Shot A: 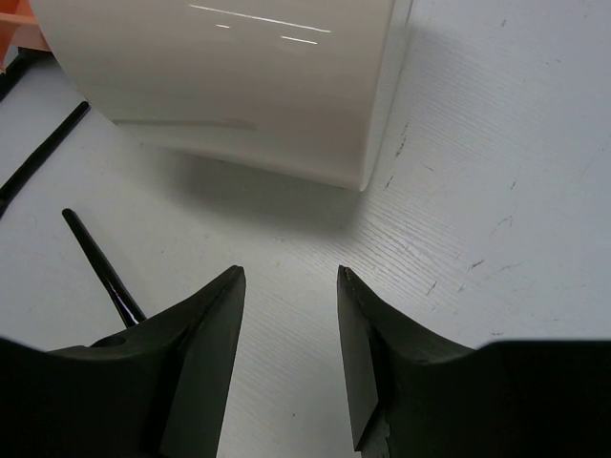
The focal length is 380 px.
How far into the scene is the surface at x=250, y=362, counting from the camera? 0.341 meters
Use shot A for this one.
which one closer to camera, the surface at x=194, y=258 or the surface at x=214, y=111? the surface at x=214, y=111
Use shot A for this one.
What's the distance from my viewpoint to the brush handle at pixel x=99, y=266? 0.374 meters
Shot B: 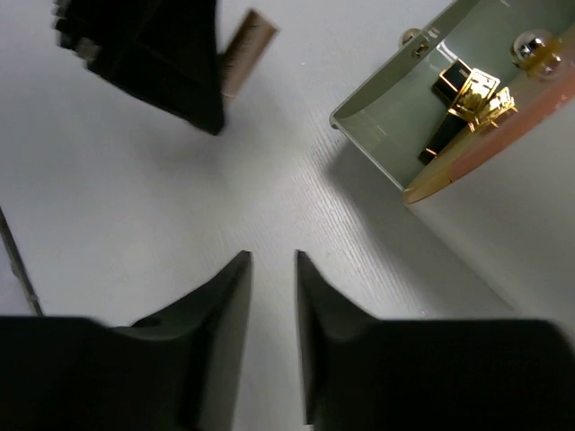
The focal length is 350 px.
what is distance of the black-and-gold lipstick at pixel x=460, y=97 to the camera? 0.298 meters
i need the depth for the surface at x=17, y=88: 0.380 meters
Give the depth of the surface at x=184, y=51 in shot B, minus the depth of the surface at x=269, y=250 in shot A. -0.176 meters
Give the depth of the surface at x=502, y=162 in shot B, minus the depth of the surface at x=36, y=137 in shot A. -0.275 meters
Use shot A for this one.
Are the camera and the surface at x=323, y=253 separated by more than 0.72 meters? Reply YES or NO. NO
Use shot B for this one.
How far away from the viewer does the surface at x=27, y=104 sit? 0.377 meters
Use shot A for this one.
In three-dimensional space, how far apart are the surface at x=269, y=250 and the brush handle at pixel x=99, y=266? 0.175 meters
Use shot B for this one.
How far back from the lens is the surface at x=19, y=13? 0.389 meters
